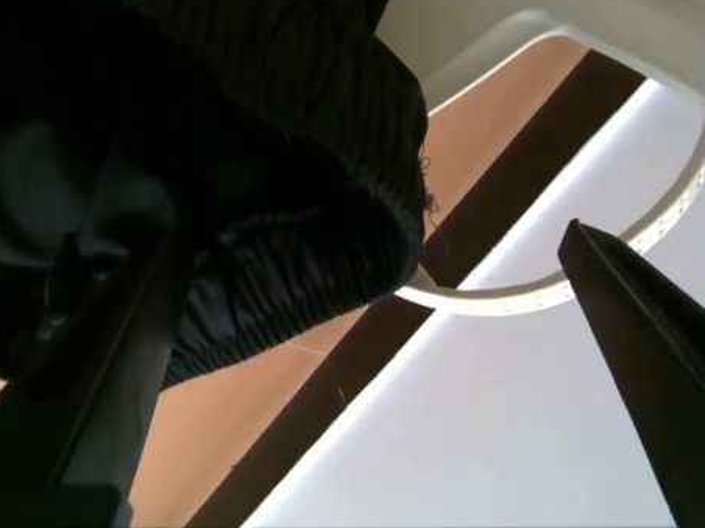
Which of the spot at pixel (523, 13) and the spot at pixel (258, 446) is at the greater distance from the camera? the spot at pixel (258, 446)
What's the depth of the spot at pixel (666, 173) in this frame? 52.9 cm
Distance from the spot at pixel (549, 203) to the spot at pixel (635, 184)? 9.5 cm
Determine whether the spot at pixel (549, 203) is positioned at a distance of less than 100 cm from the camera. True or false? true
Hey, which is nearer the camera, the spot at pixel (189, 474) or the spot at pixel (415, 316)? the spot at pixel (415, 316)
